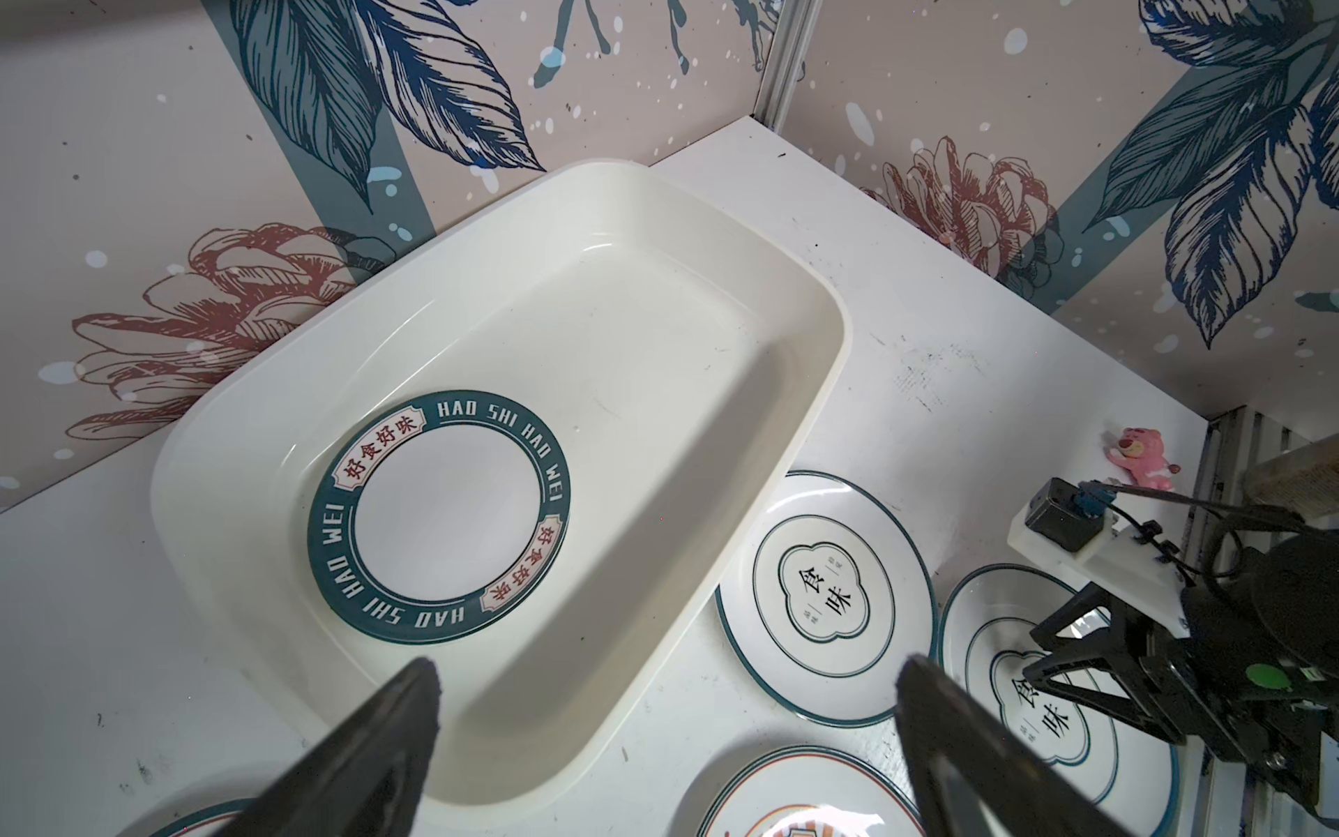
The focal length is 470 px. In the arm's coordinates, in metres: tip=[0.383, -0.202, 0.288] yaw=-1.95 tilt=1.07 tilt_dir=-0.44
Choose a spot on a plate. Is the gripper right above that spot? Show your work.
Plate: pixel (825, 597)
Going straight down, the gripper lands at: (621, 724)
Gap right in the picture: about 0.164 m
Gap up in the picture: about 0.084 m
Picture right, in the arm's axes = (cos(yaw), sin(yaw)) = (cos(-1.95), sin(-1.95)) = (-0.370, -0.929)
Picture up, in the arm's axes = (-sin(yaw), cos(yaw)) = (0.929, -0.370)
Move = gap right * picture right + gap up * picture up = 0.164 * (-0.370, -0.929) + 0.084 * (0.929, -0.370) = (0.017, -0.183) m
Target = tip + move = (0.383, -0.202) + (0.017, -0.183) = (0.400, -0.385) m
Distance to move = sqrt(0.017^2 + (-0.183)^2) = 0.184 m
Lined up (within 0.02 m)? 0.184 >= 0.02, so no
